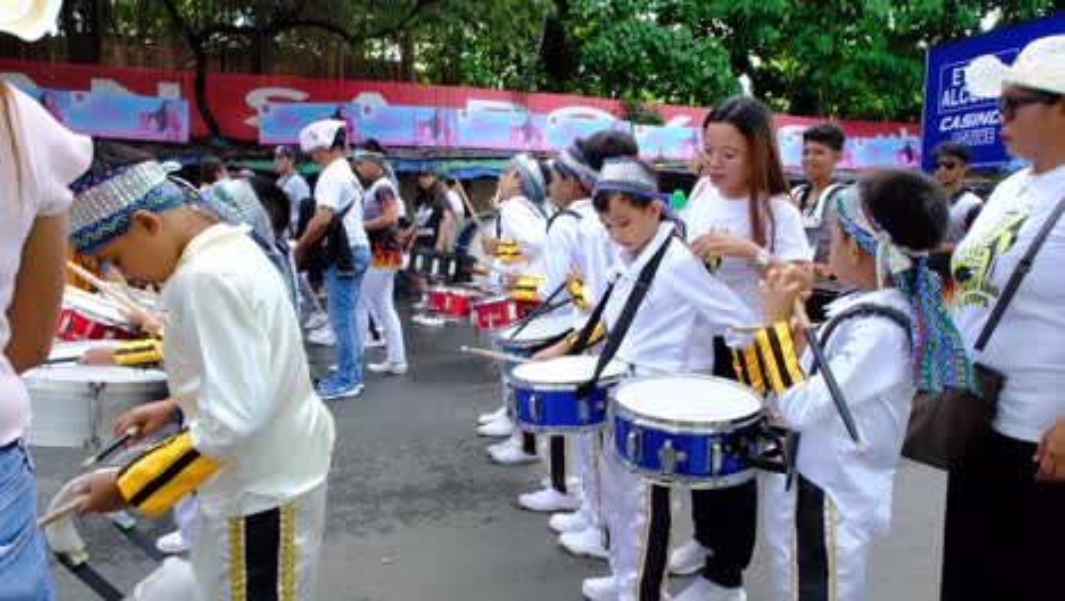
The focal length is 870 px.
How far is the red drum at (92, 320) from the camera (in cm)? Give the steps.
Opposite edges: (55, 329), (136, 329)
True size ~ 31.2 cm
Size in the image = 136 - 55 = 81 px
Depth = focal length * true size / size in the image = 870 * 31.2 / 81 = 335.1 cm
